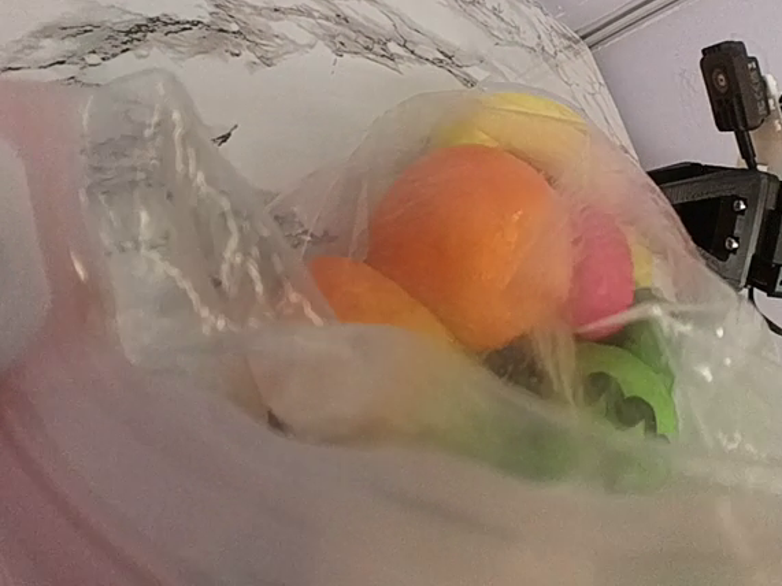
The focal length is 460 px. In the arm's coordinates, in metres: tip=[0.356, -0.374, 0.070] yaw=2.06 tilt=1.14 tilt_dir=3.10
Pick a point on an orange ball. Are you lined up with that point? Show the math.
Orange ball: at (474, 245)
Spot straight below the gripper: (310, 495)
Offset right in the image ≈ 0.017 m
Offset up in the image ≈ 0.075 m
Image right, in the arm's axes = (cos(yaw), sin(yaw)) = (cos(2.06), sin(2.06)) = (-0.470, 0.883)
Image up, in the arm's axes = (-sin(yaw), cos(yaw)) = (-0.883, -0.470)
Move = offset right · image right + offset up · image up = 0.017 · (-0.470, 0.883) + 0.075 · (-0.883, -0.470) = (-0.074, -0.020) m
Goal = tip + move = (0.356, -0.374) + (-0.074, -0.020) = (0.282, -0.394) m
Distance to move = √((-0.074)² + (-0.020)²) = 0.077 m
Lined up (within 0.02 m)? 0.077 ≥ 0.02, so no
